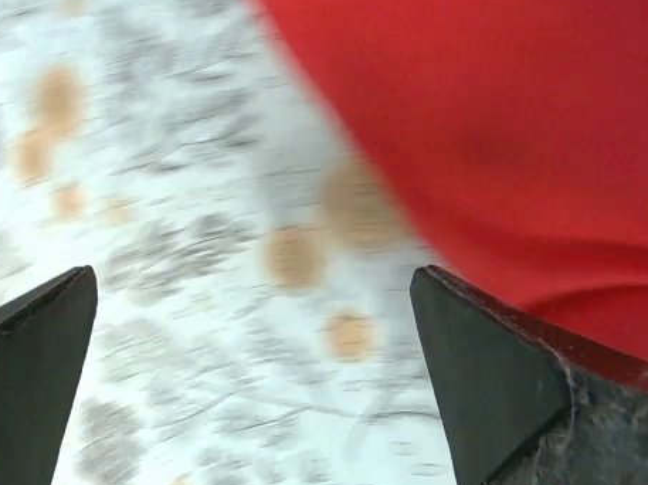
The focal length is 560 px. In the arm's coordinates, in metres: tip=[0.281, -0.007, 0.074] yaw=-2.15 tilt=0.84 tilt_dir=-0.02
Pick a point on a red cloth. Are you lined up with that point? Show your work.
Red cloth: pixel (494, 14)
Spot straight below the gripper: (355, 221)
Error right in the image ≈ 0.049 m
Error up in the image ≈ 0.070 m
Image right, in the arm's axes = (cos(yaw), sin(yaw)) = (cos(-2.15), sin(-2.15)) = (-0.547, -0.837)
Image up, in the arm's axes = (-sin(yaw), cos(yaw)) = (0.837, -0.547)
Move = error right × image right + error up × image up = 0.049 × (-0.547, -0.837) + 0.070 × (0.837, -0.547) = (0.032, -0.079) m
Target = tip + move = (0.281, -0.007) + (0.032, -0.079) = (0.313, -0.086) m
Distance to move = √(0.032² + (-0.079)²) = 0.085 m
Lined up (within 0.02 m)? 0.085 ≥ 0.02, so no
